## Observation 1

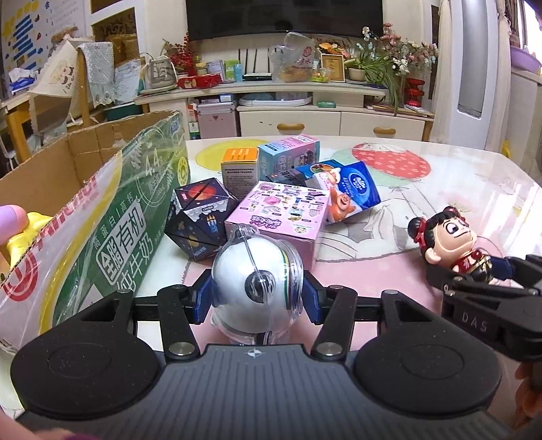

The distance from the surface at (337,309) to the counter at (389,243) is 16.5cm.
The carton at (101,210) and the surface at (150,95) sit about 134.6cm from each other.
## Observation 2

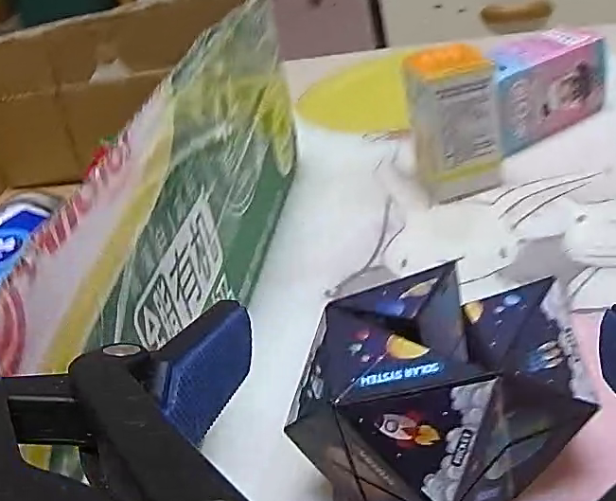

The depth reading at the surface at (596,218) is 29.0cm.
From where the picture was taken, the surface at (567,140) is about 35.1cm away.
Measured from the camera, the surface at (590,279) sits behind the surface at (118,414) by 16.9cm.
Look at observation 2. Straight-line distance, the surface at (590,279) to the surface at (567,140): 12.0cm.
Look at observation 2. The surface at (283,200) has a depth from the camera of 35.7cm.
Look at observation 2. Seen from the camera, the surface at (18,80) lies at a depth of 39.0cm.
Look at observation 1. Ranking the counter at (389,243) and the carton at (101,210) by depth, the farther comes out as the counter.
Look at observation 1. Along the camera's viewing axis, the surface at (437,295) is 16.1cm out.
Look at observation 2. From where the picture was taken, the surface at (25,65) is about 38.5cm away.
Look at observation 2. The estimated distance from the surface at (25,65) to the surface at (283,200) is 17.7cm.
